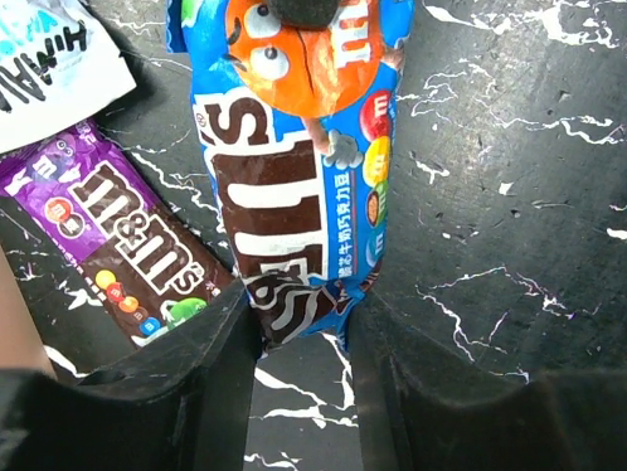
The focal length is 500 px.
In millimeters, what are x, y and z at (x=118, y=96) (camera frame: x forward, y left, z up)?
(209, 83, 60)

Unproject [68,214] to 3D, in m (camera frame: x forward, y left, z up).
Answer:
(0.219, 0.110, 0.009)

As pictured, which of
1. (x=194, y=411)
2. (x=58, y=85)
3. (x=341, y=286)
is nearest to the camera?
(x=194, y=411)

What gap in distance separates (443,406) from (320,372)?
0.681 feet

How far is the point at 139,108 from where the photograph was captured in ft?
0.751

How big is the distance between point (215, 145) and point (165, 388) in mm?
49

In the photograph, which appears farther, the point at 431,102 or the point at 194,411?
the point at 431,102

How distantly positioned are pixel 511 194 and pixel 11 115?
8.93 inches

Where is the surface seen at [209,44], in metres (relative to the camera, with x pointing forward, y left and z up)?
(0.088, 0.019, 0.034)

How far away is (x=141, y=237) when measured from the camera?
223mm

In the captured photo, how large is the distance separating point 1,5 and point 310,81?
0.174m

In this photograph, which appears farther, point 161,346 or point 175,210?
point 175,210

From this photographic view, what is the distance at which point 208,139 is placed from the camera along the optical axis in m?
0.098

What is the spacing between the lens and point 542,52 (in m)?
0.215

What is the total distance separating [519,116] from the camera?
0.221 metres

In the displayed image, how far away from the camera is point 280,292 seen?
0.116m

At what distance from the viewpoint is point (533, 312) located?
240mm

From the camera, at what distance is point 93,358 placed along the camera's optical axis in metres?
0.258

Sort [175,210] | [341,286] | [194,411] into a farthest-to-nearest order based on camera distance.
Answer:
[175,210]
[341,286]
[194,411]

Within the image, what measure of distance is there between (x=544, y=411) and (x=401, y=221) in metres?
0.199

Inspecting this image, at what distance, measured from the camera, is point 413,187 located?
0.230 meters

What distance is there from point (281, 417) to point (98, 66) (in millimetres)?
191

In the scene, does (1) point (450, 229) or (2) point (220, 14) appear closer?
(2) point (220, 14)
